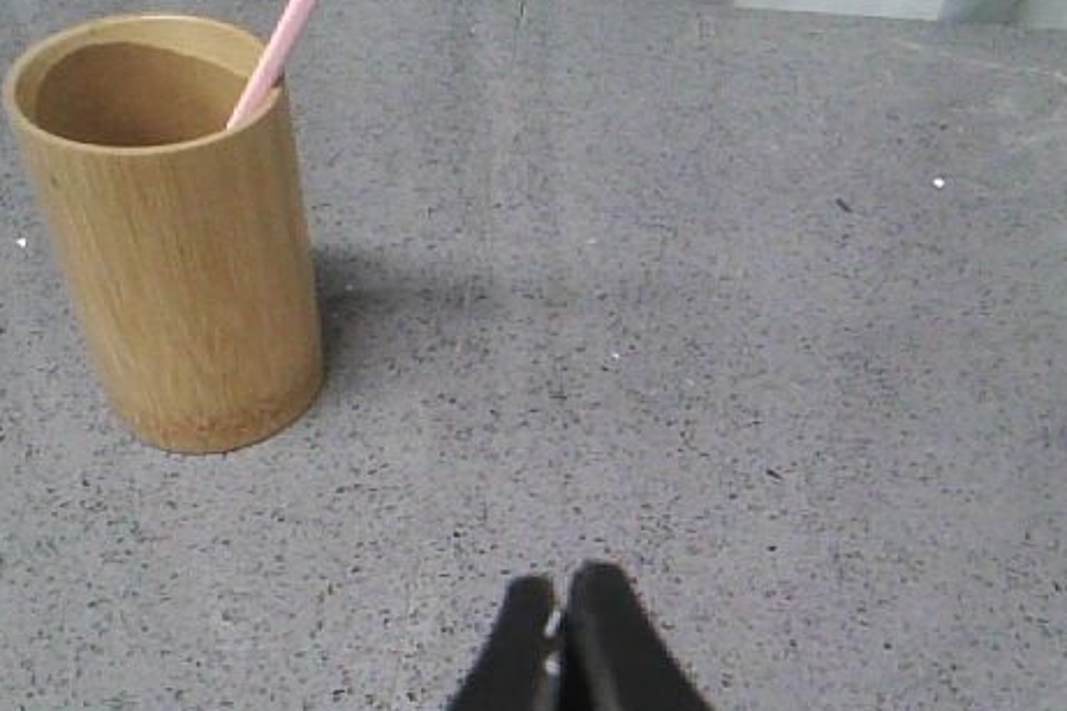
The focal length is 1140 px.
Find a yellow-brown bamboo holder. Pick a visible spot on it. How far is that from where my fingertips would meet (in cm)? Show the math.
Where the fingertips would meet: at (589, 658), depth ≈ 11.7 cm
Yellow-brown bamboo holder: at (174, 209), depth ≈ 32.9 cm
Forward = object depth - fingertip depth = 32.9 - 11.7 = 21.2 cm
Right of the fingertips ≈ -11.4 cm
Down from the fingertips ≈ -7.1 cm
Distance = sqrt(forward^2 + right^2 + down^2) = sqrt(21.2^2 + (-11.4)^2 + (-7.1)^2) = 25.1 cm
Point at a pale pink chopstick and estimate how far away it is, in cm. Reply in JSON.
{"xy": [297, 12], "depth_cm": 32.9}
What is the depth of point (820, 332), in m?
0.473
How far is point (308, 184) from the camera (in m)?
0.528
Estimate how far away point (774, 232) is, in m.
0.520
